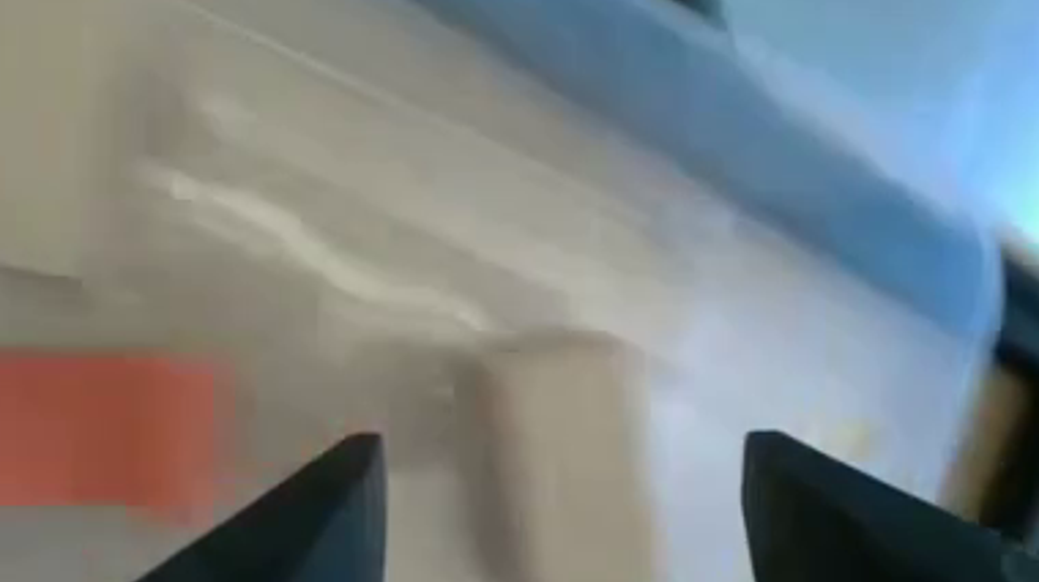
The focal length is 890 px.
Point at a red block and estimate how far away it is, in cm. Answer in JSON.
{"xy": [25, 430], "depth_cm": 16.9}
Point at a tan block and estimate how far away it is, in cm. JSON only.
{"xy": [575, 506], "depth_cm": 19.1}
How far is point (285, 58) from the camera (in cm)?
19.5
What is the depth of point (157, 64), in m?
0.189
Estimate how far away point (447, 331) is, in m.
0.207
